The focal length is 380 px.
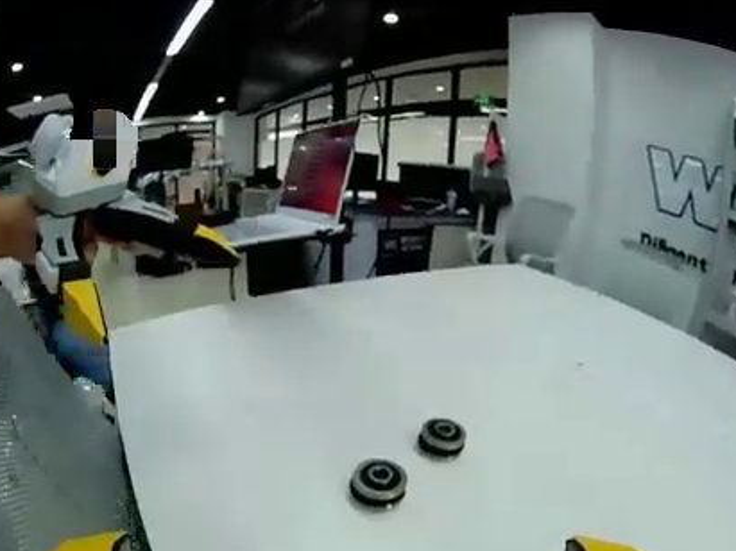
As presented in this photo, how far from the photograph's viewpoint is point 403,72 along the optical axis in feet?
13.432

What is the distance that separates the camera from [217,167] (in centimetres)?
428.7

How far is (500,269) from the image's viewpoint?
3.677 feet

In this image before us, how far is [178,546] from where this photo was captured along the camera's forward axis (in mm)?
182

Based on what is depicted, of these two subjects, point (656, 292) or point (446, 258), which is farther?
point (446, 258)

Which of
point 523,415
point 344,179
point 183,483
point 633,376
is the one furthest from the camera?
point 344,179

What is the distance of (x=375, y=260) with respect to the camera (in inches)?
92.63

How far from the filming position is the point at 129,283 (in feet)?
10.226

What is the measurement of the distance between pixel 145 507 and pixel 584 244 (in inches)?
101.06

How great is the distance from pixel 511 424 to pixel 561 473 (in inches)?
3.21

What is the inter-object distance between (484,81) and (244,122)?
3.157 metres

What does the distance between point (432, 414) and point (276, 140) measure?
197.52 inches

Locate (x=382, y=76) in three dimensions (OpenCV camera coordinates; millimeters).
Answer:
(203, -2547, 4320)

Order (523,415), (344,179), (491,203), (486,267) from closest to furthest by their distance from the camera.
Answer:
(523,415), (344,179), (486,267), (491,203)

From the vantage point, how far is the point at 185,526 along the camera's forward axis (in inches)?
7.86

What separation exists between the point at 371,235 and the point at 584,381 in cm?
190.6

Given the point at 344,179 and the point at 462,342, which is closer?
the point at 462,342

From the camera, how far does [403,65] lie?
158.25 inches

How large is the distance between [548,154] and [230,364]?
99.24 inches

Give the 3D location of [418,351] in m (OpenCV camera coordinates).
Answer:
(0.069, 0.103, 0.506)

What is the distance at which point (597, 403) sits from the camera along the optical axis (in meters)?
0.410

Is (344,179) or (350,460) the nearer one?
(350,460)

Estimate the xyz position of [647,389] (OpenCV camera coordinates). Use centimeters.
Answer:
(44.7, 15.2, 46.2)
